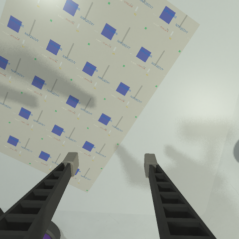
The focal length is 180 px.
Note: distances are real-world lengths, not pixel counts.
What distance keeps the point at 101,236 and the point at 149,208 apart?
4.44 inches

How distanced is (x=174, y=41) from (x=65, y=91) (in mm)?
157

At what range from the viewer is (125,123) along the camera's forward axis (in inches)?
10.27

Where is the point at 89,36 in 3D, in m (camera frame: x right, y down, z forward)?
(-0.038, -0.103, 0.222)

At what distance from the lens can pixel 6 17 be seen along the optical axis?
8.52 inches

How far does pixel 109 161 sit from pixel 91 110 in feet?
0.29

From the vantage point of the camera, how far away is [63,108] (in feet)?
0.84

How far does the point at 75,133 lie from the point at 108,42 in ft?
0.44

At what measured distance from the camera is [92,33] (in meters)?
0.22

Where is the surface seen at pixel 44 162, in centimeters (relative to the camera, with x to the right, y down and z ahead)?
(-11.9, 6.9, 28.6)

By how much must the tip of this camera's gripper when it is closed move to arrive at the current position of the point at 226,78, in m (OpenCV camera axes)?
(0.149, -0.092, 0.069)

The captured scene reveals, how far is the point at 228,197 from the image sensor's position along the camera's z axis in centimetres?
30.6

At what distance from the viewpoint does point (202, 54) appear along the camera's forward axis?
0.745 feet

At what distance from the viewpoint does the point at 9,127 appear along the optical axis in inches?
10.47

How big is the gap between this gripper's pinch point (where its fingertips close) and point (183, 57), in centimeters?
16.0

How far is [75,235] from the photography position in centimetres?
34.3

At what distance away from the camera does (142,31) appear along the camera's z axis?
219 mm

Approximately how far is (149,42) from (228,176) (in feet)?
0.80

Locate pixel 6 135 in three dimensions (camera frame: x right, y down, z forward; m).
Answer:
(-0.170, 0.024, 0.271)

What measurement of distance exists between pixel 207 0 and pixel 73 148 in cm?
26.1
